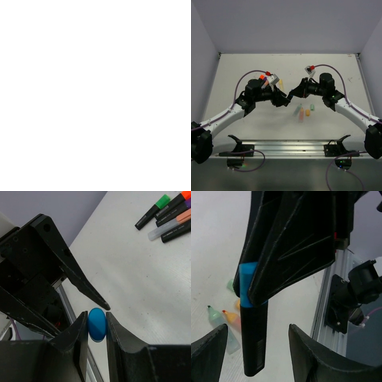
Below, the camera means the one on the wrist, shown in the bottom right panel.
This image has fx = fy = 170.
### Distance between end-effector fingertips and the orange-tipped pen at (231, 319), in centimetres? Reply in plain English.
That's about 20.7 cm.

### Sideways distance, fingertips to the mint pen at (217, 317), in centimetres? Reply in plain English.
Maybe 9.0 cm to the left.

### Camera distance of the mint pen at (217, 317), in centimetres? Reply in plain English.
Roughly 33.0 cm.

